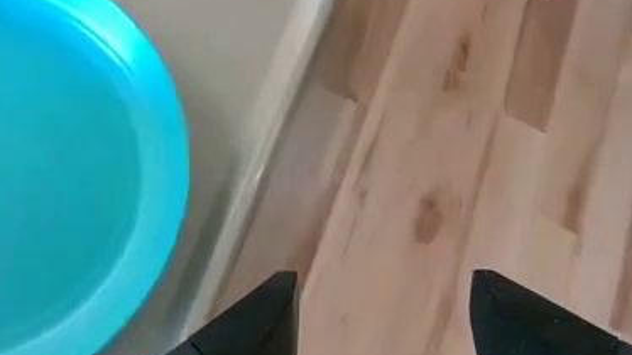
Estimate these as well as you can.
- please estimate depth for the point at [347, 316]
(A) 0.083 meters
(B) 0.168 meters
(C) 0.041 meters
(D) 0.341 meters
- (D)
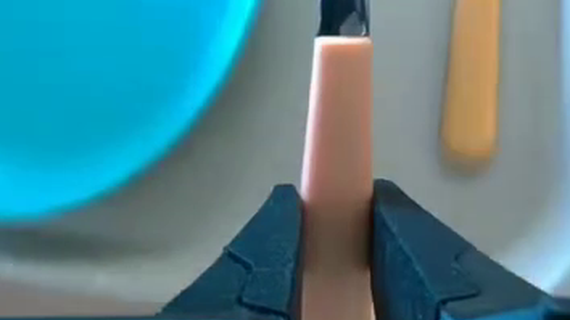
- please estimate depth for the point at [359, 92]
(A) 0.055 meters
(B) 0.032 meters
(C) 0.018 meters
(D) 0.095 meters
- (D)
